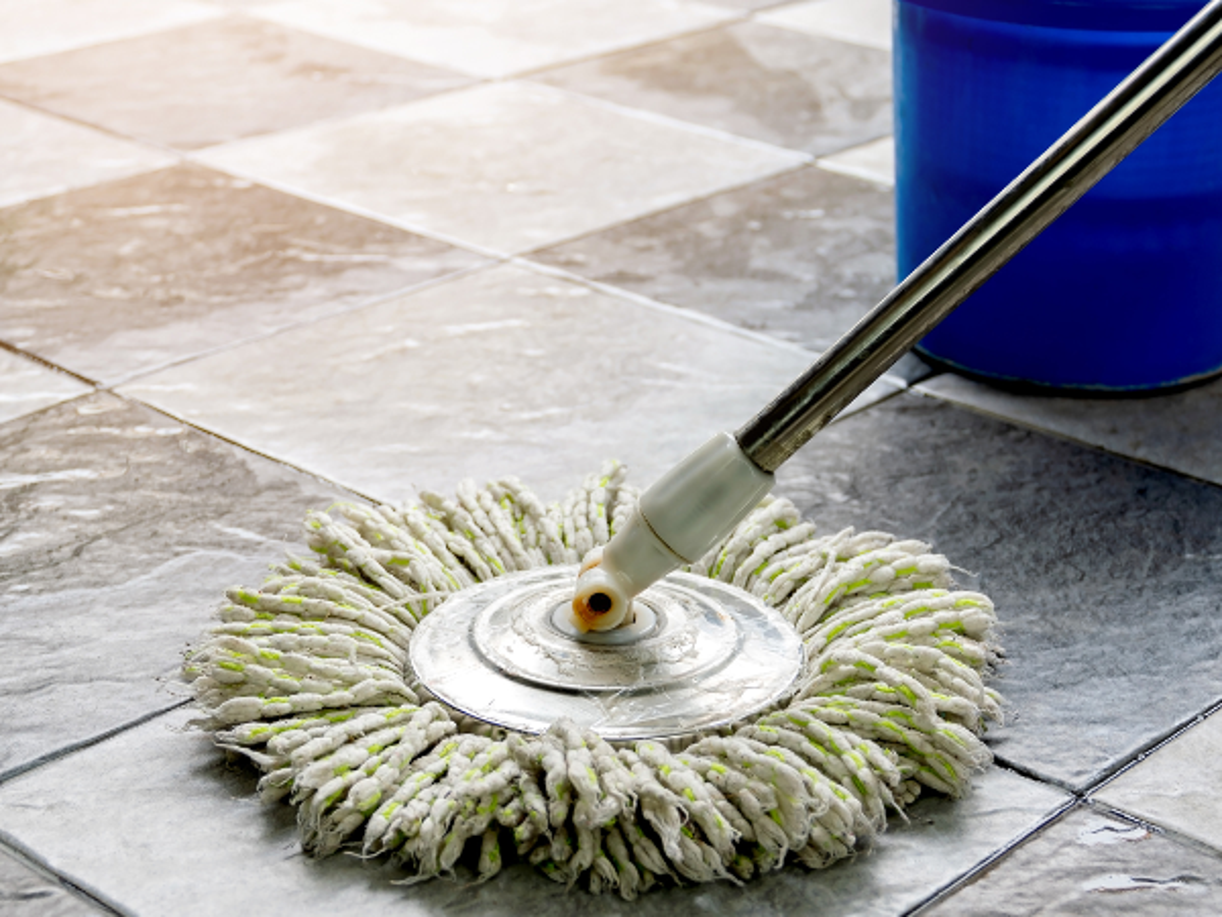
Comparing the gray floor tile seen at x=483, y=384 and the white mop fringe, the more distant object is the gray floor tile.
Between the metal disc plate and the point at x=968, y=13, the one closer to the camera is the metal disc plate.
distance from the plastic connector collar seen at x=671, y=528 to the point at x=669, y=630 is roughly 64 mm
The distance from the camera to the plastic connector collar comes out to 1053 mm.
The point at x=117, y=612 is at a depth of 1182 mm.
